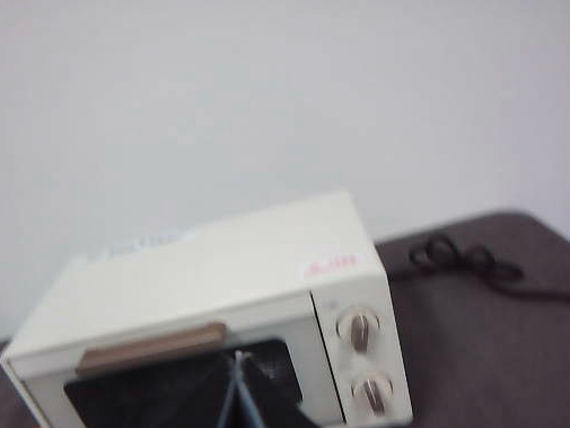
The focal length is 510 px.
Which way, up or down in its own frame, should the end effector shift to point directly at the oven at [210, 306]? down
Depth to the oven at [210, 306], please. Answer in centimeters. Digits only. 44.4
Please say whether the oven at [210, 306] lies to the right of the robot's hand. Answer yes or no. No.
